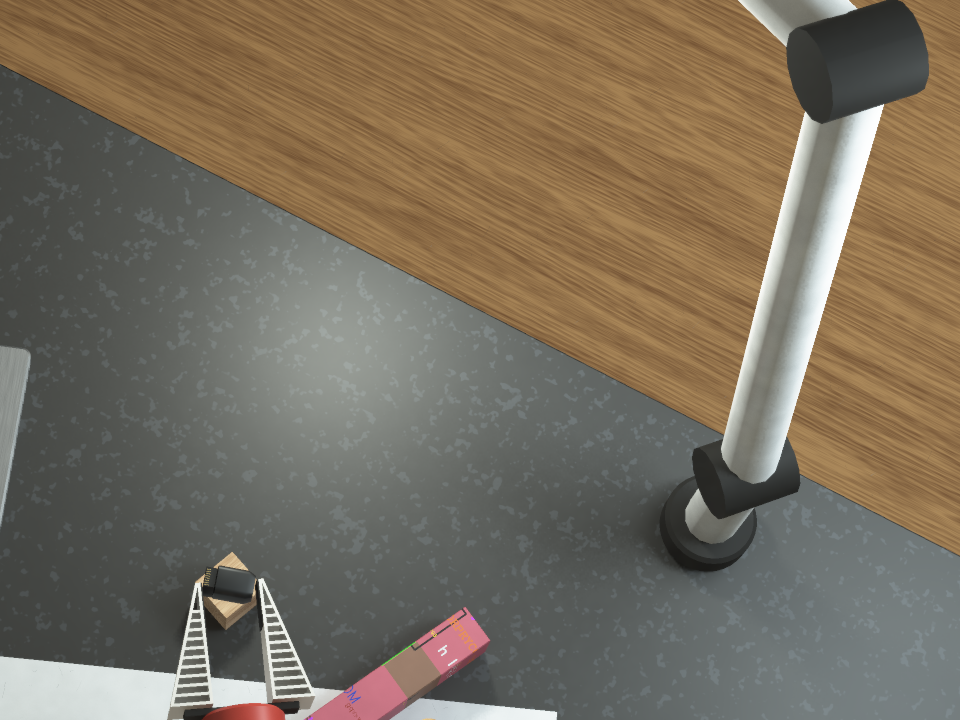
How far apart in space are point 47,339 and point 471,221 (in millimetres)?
1106

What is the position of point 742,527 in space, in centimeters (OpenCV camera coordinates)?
(24.5, 15.6, 221.6)

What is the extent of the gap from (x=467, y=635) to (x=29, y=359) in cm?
48.5

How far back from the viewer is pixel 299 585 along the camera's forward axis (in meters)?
2.183

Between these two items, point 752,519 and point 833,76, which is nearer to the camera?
point 833,76

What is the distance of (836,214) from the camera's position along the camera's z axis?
1.711 metres

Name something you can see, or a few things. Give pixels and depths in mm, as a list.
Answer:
- plug (229, 584): 1930 mm

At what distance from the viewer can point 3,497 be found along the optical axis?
2.167 metres

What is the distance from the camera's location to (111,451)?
7.239 feet

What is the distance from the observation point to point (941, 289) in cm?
330.3

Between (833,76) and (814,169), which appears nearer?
(833,76)

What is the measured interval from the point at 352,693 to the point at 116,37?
57.13 inches

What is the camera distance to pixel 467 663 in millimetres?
2169

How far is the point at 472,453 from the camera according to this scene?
7.372 ft

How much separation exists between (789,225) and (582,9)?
170.2cm

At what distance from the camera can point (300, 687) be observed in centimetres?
189.7

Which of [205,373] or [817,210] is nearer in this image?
[817,210]

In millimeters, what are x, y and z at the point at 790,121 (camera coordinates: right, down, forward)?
(440, -338, 3368)
